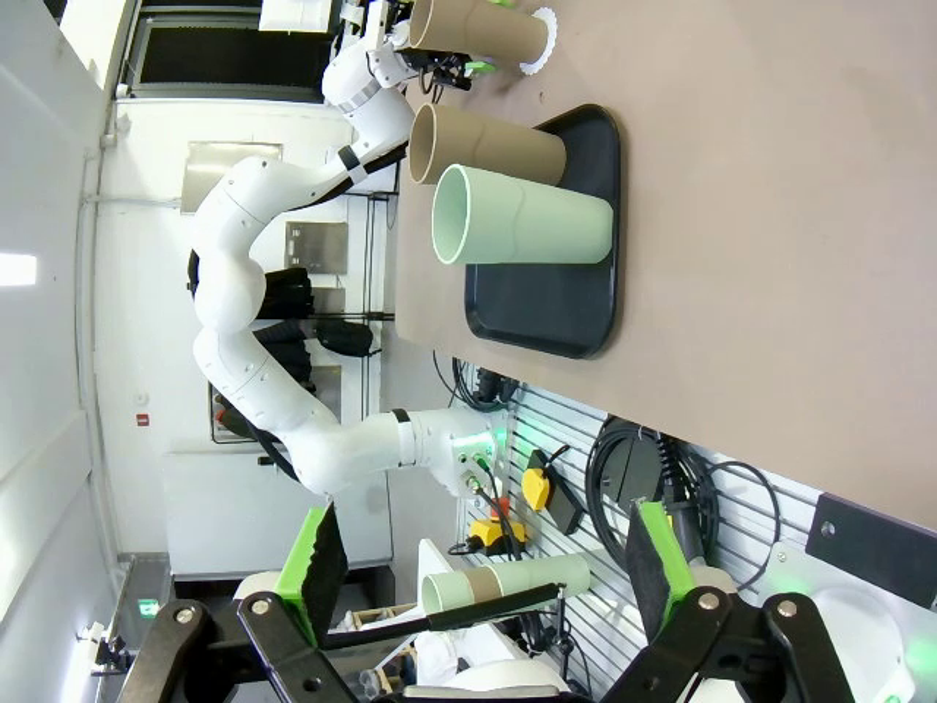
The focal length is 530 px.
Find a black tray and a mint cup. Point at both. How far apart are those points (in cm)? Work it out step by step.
Black tray: at (554, 308), depth ≈ 58.9 cm
Mint cup: at (492, 218), depth ≈ 41.9 cm
Offset in the image plane ≈ 9.3 cm
Depth offset = 58.9 − 41.9 = 17.0 cm
Straight-line distance = √(offset in the image plane² + depth offset²) = √(9.3² + 17.0²) = 19.4 cm
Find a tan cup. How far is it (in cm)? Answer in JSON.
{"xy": [447, 135], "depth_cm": 48.1}
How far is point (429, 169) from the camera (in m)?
0.495
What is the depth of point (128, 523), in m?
3.716
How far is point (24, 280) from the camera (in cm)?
224.7
